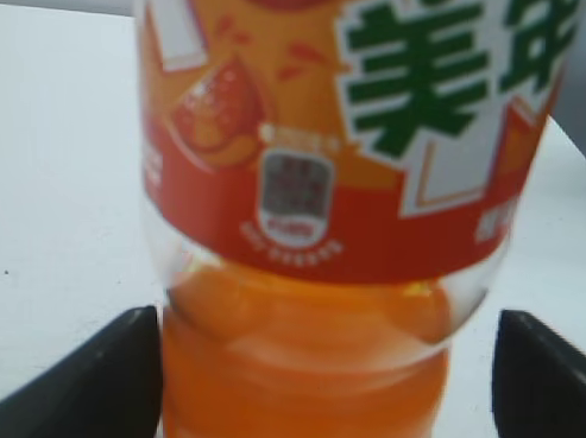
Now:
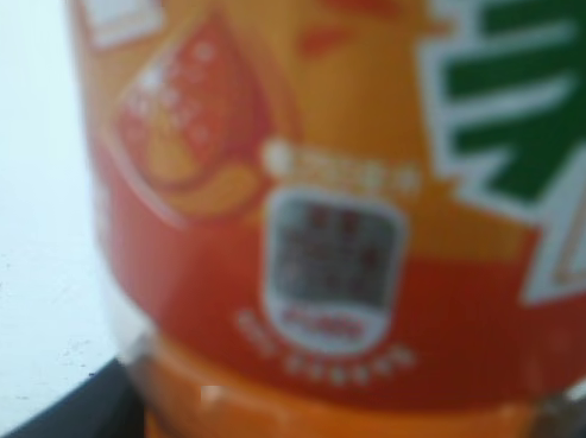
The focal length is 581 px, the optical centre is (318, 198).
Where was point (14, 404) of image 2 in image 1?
[23, 364]
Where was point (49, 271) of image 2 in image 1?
[50, 257]
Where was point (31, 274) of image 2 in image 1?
[35, 260]
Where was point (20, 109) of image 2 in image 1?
[22, 118]
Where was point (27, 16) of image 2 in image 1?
[27, 32]
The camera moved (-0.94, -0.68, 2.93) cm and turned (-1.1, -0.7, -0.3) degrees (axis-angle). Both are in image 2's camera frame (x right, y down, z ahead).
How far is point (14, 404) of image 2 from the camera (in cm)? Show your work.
In image 1: (23, 364)
Lens distortion: small
Without the rotation = (23, 364) rotated by (1.1, 0.7, 0.3) degrees = (33, 350)
Parallax in y = 350 - 404 = -54 px
Pixels from centre = 350 - 198 = 152 px
Depth = (focal length * move down - pixels from centre * move ahead) / parallax = (581 * (-0.68) - 152 * 2.93) / (-54) = (-395.08 - 445.36) / (-54) = -840.44 / (-54) = 15.6 cm
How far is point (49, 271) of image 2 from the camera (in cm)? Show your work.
In image 1: (50, 257)
Lens distortion: small
Without the rotation = (50, 257) rotated by (1.1, 0.7, 0.3) degrees = (59, 244)
Parallax in y = 244 - 271 = -27 px
Pixels from centre = 244 - 198 = 46 px
Depth = (focal length * move down - pixels from centre * move ahead) / parallax = (581 * (-0.68) - 46 * 2.93) / (-27) = (-395.08 - 134.78) / (-27) = -529.86 / (-27) = 19.6 cm
